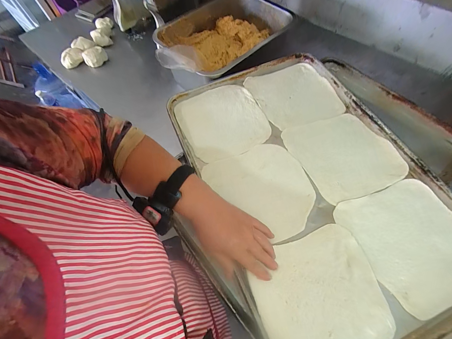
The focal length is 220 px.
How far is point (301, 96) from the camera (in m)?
0.535
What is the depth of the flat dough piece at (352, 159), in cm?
45.5
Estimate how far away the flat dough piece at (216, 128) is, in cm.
50.8
